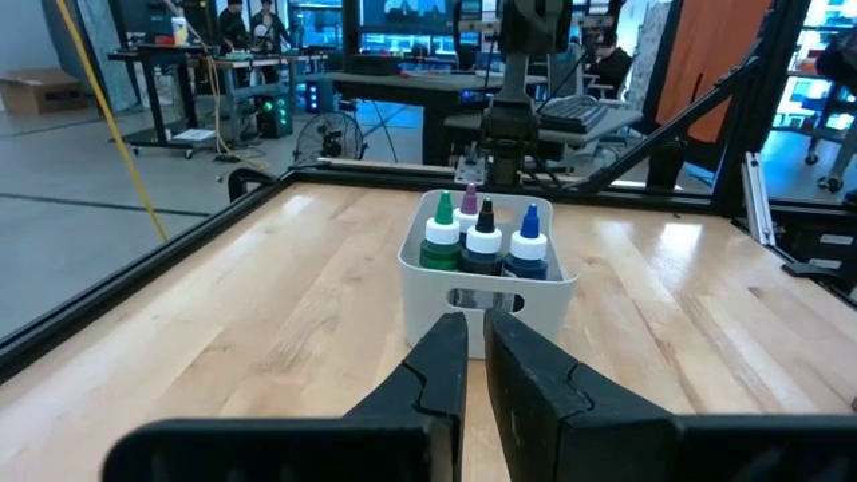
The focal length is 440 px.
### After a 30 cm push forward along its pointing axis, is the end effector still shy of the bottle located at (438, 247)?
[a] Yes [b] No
b

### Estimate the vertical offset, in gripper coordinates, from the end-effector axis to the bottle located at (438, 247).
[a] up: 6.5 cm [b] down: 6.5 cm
b

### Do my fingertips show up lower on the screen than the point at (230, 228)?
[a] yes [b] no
a

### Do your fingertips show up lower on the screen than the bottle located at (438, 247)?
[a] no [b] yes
b

